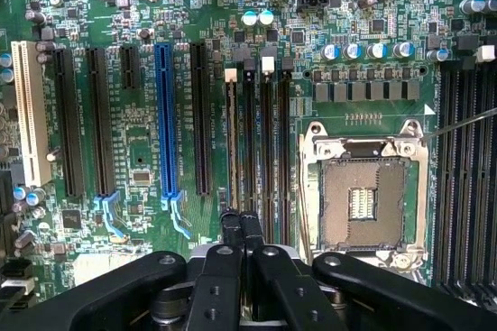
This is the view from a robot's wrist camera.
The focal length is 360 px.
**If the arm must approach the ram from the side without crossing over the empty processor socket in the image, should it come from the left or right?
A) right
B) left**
B

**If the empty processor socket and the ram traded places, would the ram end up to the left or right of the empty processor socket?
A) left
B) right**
B

